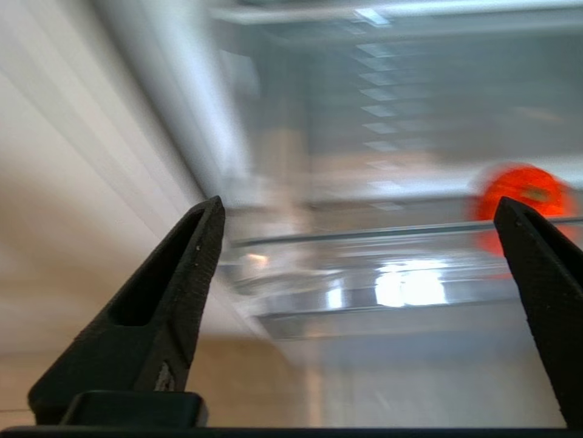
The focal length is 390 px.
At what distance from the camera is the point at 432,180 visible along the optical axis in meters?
0.413

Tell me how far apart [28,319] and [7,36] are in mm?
735

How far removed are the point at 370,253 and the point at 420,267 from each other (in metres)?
0.065

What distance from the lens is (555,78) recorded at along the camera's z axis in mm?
400

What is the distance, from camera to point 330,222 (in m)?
0.447

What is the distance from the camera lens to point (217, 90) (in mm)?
321

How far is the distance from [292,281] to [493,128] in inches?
11.09

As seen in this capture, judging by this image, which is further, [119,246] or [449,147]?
[119,246]

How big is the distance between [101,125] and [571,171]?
0.469m

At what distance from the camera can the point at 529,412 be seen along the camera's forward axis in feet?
3.165

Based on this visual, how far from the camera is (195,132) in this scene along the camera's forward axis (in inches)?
13.67

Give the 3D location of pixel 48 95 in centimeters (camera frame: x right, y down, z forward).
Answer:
(-19.2, -9.8, 33.2)

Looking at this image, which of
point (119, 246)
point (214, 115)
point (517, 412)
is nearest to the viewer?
point (214, 115)

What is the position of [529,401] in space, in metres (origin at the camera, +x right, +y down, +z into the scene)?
(0.625, 0.480, 0.983)

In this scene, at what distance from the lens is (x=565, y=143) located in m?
0.397

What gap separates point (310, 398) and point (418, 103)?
0.902m

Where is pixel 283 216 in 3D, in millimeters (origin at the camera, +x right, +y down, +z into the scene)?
(-10, -3, 458)

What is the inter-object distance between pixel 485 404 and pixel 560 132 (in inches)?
34.00

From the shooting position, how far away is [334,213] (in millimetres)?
451

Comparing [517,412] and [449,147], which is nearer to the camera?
[449,147]

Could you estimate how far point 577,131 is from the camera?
0.396m

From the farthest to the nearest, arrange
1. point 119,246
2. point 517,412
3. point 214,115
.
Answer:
point 517,412
point 119,246
point 214,115

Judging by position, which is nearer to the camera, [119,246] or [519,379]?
[119,246]
